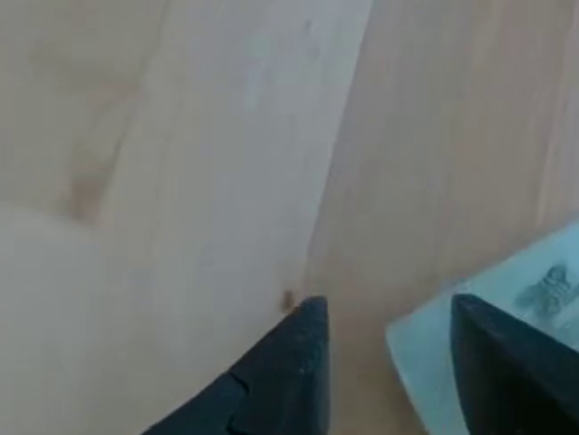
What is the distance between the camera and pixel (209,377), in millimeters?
Depth: 122 millimeters.
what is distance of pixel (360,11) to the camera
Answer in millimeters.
Roughly 137 millimeters.
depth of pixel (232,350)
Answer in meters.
Its depth is about 0.123 meters.
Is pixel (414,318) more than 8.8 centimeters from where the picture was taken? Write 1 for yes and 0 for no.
1
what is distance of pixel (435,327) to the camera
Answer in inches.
About 4.7 inches.
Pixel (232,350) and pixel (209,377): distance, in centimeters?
It comes to 0.7 centimeters.
